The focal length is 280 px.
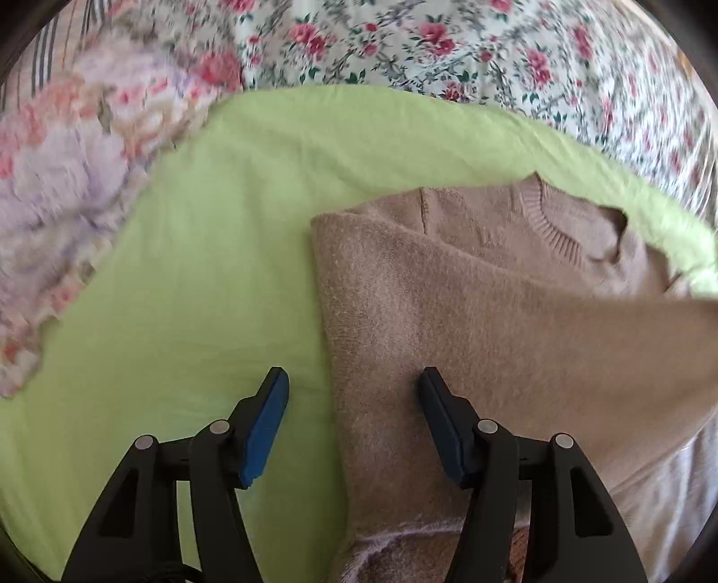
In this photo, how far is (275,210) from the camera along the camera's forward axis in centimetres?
17.8

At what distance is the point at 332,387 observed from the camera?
0.117 meters

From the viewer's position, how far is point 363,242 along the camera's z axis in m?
0.142

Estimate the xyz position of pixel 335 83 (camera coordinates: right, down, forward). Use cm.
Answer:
(-2.2, -26.0, 25.3)

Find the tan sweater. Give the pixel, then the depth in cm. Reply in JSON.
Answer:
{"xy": [471, 314], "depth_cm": 13.0}

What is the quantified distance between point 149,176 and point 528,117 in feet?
1.468

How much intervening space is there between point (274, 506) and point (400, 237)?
14.4 cm

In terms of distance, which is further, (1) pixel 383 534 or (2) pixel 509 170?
(2) pixel 509 170

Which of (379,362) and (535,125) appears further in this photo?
(535,125)

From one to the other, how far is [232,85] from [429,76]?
0.794ft

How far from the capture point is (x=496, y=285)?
5.45 inches

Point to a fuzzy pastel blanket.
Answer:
[67, 202]

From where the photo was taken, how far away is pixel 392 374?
115 millimetres

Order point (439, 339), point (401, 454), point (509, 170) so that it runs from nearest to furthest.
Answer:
point (401, 454), point (439, 339), point (509, 170)

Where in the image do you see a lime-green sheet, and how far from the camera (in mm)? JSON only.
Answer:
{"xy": [179, 268], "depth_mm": 156}

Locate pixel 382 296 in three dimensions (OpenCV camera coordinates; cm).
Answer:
(1.3, -0.3, 13.0)

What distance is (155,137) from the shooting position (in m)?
0.201

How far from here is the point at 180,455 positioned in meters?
0.063

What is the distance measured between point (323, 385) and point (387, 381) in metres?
0.031

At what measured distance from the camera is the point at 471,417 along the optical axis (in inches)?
3.14

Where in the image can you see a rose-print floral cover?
[448,40]
